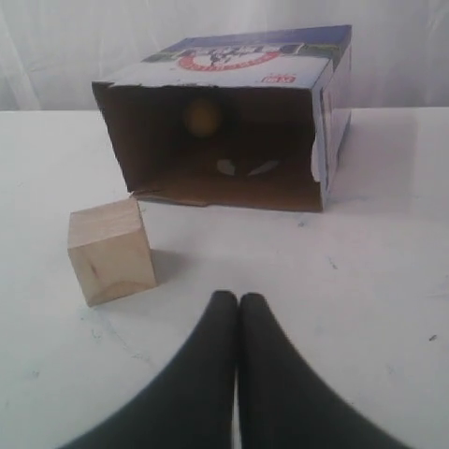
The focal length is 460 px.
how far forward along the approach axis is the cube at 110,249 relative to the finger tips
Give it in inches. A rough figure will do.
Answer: 10 in
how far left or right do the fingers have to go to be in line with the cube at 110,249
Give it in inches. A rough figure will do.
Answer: left: 4 in
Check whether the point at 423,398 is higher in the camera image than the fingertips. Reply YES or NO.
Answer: NO
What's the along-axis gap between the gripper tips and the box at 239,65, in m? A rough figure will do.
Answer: 0.41 m
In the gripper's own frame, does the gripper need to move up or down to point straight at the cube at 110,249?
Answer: down
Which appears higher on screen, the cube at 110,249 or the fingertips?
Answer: the cube at 110,249
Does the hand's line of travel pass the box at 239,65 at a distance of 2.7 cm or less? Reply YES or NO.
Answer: NO
